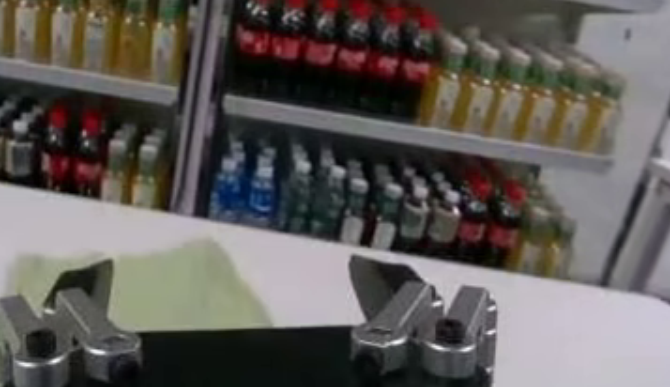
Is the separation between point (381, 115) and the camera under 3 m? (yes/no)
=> yes
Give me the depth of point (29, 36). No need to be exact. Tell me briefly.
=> That's 1.2 m.
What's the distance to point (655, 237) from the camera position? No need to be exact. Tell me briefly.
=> The camera is 1.3 m from point (655, 237).
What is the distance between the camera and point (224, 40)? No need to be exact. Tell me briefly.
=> It's 1.2 m away.
